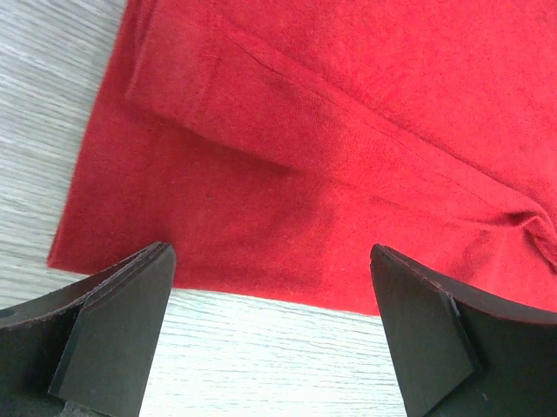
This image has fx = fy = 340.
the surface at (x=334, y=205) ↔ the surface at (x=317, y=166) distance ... 25mm
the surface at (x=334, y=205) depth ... 184mm
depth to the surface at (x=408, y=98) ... 186mm
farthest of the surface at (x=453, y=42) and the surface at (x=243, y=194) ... The surface at (x=453, y=42)
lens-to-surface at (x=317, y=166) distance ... 174mm
